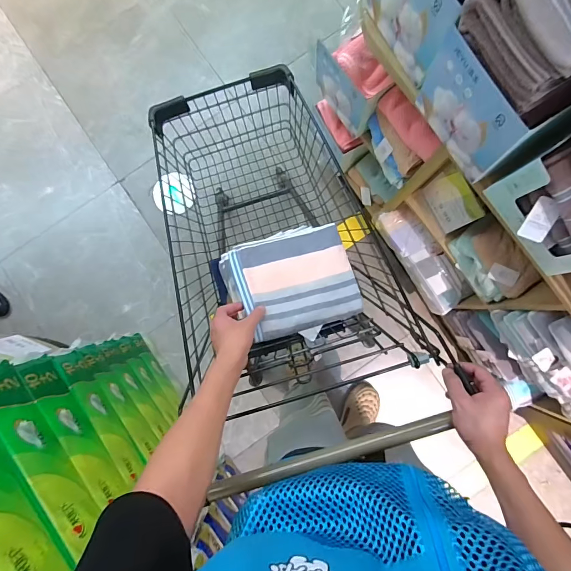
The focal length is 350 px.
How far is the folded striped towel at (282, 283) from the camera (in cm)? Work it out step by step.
Edge pixels: (232, 302), (348, 259)
True size ≈ 24.8 cm
Apparent size = √((348 − 232)² + (302 − 259)²) = 124 px
Distance = focal length × true size / apparent size = 350 × 24.8 / 124 = 70.0 cm
